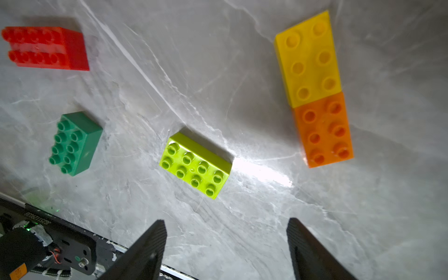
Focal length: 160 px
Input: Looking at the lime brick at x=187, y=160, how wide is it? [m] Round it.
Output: Somewhere near 0.04 m.
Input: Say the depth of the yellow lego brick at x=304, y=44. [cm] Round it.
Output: I'd estimate 10 cm.
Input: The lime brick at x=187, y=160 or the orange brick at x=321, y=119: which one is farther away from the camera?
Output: The lime brick is deeper.
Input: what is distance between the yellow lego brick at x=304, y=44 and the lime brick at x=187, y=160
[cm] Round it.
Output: About 12 cm.
